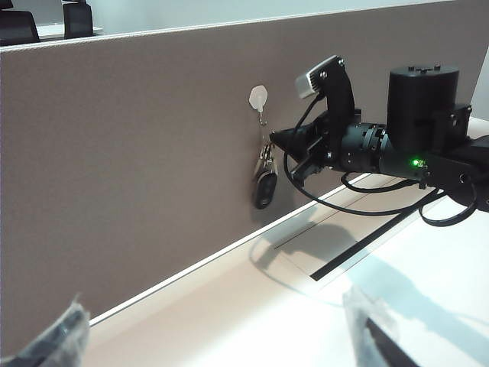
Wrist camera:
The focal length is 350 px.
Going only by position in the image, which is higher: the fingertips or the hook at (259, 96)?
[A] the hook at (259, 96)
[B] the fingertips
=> A
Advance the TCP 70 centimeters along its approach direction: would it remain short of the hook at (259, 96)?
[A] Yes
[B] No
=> B
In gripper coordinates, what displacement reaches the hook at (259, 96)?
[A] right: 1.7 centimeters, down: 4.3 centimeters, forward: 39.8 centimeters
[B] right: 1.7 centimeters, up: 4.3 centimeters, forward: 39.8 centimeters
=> A
